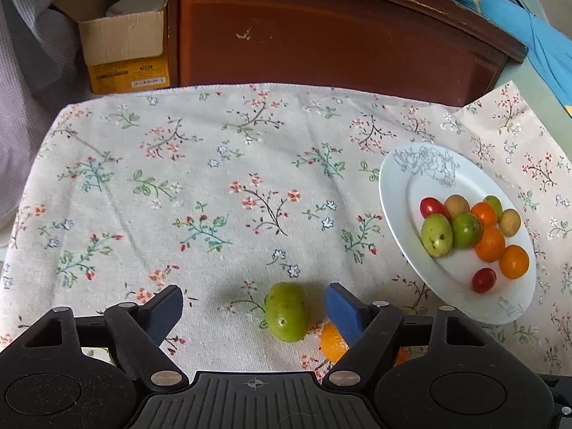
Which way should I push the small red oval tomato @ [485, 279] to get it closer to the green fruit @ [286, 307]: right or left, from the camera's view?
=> Left.
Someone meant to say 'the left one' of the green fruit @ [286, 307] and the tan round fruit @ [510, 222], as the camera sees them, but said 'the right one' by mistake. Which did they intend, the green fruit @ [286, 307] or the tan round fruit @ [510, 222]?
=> The green fruit.
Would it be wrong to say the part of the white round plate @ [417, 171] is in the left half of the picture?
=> Yes.
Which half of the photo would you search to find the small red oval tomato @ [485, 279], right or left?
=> Right.
